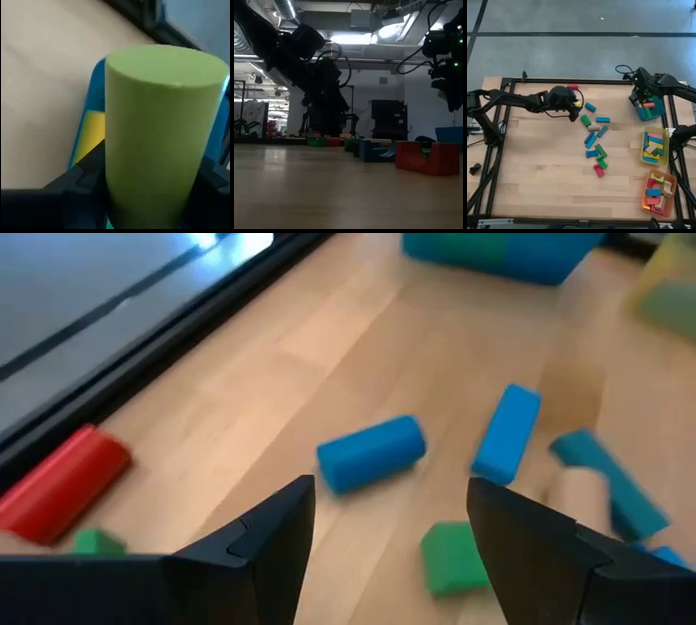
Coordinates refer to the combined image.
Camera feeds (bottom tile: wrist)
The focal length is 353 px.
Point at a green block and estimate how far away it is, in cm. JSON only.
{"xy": [452, 558], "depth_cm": 16.6}
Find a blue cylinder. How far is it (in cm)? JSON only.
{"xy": [372, 453], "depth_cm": 19.7}
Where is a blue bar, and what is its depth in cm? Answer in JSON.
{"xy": [507, 433], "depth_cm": 22.5}
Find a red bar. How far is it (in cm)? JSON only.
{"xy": [63, 484], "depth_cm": 17.6}
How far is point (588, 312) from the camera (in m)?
0.330
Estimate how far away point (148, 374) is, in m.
0.242
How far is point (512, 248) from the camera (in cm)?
33.1
